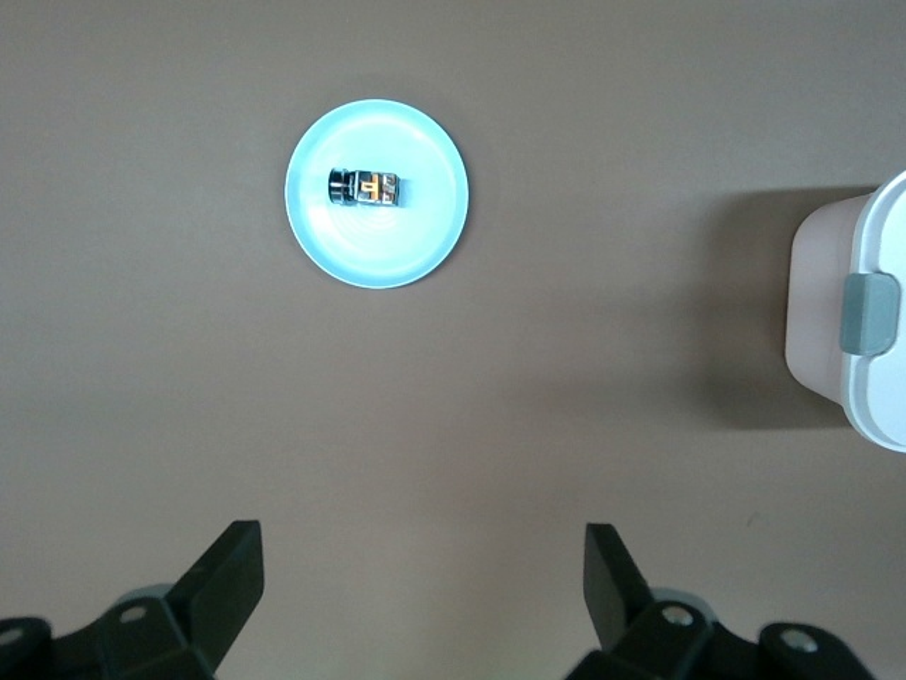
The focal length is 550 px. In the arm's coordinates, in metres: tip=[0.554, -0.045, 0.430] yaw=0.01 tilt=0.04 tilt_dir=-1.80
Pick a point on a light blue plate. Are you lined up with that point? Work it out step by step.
Light blue plate: pixel (418, 241)
Going straight down, the gripper lands at: (452, 351)
Offset right in the image ≈ -0.032 m
Offset up in the image ≈ 0.116 m
Image right, in the arm's axes = (cos(yaw), sin(yaw)) = (cos(0.01), sin(0.01)) = (1.000, 0.010)
Image up, in the arm's axes = (-sin(yaw), cos(yaw)) = (-0.010, 1.000)
Move = offset right × image right + offset up × image up = -0.032 × (1.000, 0.010) + 0.116 × (-0.010, 1.000) = (-0.033, 0.116) m
Goal = tip + move = (0.554, -0.045) + (-0.033, 0.116) = (0.521, 0.071) m
Length of the move = √((-0.033)² + 0.116²) = 0.121 m
Lined up (within 0.02 m)? 0.121 ≥ 0.02, so no
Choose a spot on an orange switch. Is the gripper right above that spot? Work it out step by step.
Orange switch: pixel (365, 186)
Going straight down, the gripper lands at: (452, 351)
Offset right in the image ≈ -0.078 m
Offset up in the image ≈ 0.169 m
Image right, in the arm's axes = (cos(yaw), sin(yaw)) = (cos(0.01), sin(0.01)) = (1.000, 0.010)
Image up, in the arm's axes = (-sin(yaw), cos(yaw)) = (-0.010, 1.000)
Move = offset right × image right + offset up × image up = -0.078 × (1.000, 0.010) + 0.169 × (-0.010, 1.000) = (-0.080, 0.168) m
Goal = tip + move = (0.554, -0.045) + (-0.080, 0.168) = (0.474, 0.123) m
Length of the move = √((-0.080)² + 0.168²) = 0.186 m
Lined up (within 0.02 m)? 0.186 ≥ 0.02, so no
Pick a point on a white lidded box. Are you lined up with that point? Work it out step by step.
White lidded box: pixel (864, 326)
Going straight down, the gripper lands at: (452, 351)
Offset right in the image ≈ 0.328 m
Offset up in the image ≈ 0.035 m
Image right, in the arm's axes = (cos(yaw), sin(yaw)) = (cos(0.01), sin(0.01)) = (1.000, 0.010)
Image up, in the arm's axes = (-sin(yaw), cos(yaw)) = (-0.010, 1.000)
Move = offset right × image right + offset up × image up = 0.328 × (1.000, 0.010) + 0.035 × (-0.010, 1.000) = (0.328, 0.038) m
Goal = tip + move = (0.554, -0.045) + (0.328, 0.038) = (0.882, -0.007) m
Length of the move = √(0.328² + 0.038²) = 0.330 m
Lined up (within 0.02 m)? 0.330 ≥ 0.02, so no
